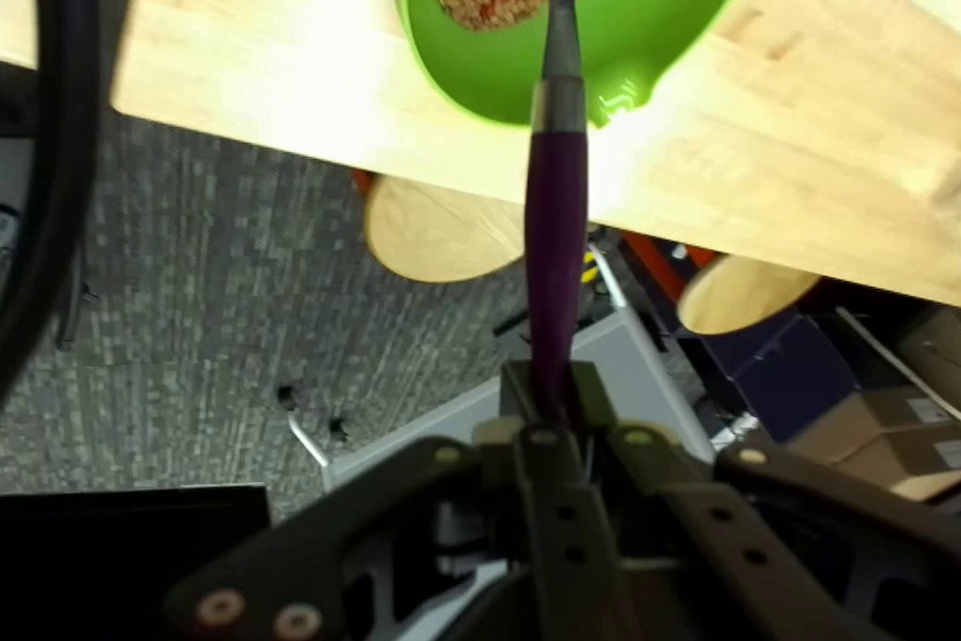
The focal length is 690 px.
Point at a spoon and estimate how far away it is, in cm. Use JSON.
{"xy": [557, 244], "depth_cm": 15.7}
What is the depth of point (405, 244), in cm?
101.1
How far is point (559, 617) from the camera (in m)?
0.075
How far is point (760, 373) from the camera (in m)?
1.811
